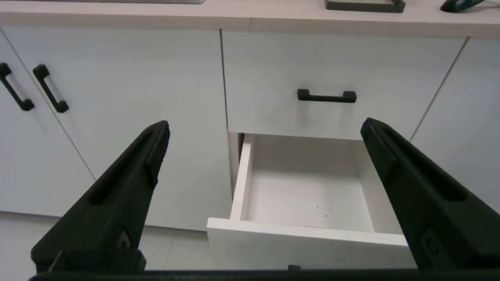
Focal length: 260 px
Question: How long would the drawer at (393,69) be if I held it up to a ruler, in centimetres? Round it.
Answer: 36 cm

Question: How far does the camera sit from the drawer at (393,69), in centimetres? Round it.
Answer: 42 cm

